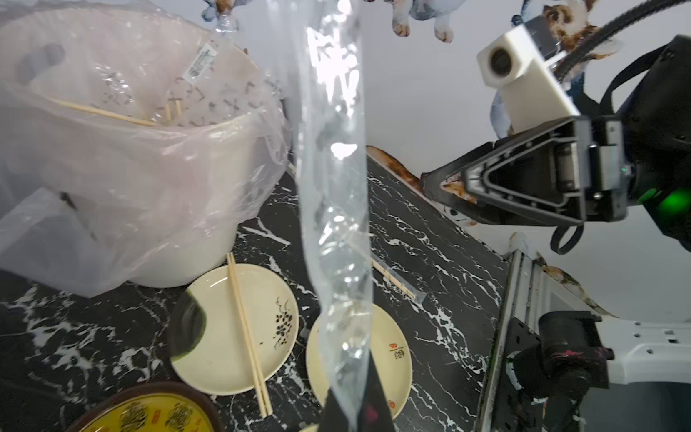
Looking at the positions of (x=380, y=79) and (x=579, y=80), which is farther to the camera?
(x=380, y=79)

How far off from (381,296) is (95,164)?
0.388 m

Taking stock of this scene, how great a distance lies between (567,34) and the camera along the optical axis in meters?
0.452

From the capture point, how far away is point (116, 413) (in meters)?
0.284

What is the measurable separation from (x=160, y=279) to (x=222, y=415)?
6.30 inches

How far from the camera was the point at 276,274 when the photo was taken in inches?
17.00

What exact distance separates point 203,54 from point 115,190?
0.565 feet

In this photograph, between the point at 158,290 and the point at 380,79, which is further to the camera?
the point at 380,79

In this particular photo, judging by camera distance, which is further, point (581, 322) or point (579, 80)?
point (579, 80)

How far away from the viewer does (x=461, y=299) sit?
519mm

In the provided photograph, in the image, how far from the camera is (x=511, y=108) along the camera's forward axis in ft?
0.676

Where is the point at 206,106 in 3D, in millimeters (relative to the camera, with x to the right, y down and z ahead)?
(-149, -112, 306)

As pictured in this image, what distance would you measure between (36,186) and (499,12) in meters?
0.671

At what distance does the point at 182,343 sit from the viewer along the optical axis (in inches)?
13.04

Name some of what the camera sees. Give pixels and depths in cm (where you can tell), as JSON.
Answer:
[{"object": "cream plate", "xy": [216, 348], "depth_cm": 34.4}, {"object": "clear packaging sleeve", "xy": [333, 176]}]

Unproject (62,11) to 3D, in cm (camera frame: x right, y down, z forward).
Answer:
(-24.9, -17.0, 25.0)

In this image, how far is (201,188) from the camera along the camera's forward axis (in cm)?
23.6

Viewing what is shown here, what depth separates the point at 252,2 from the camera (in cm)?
56.4
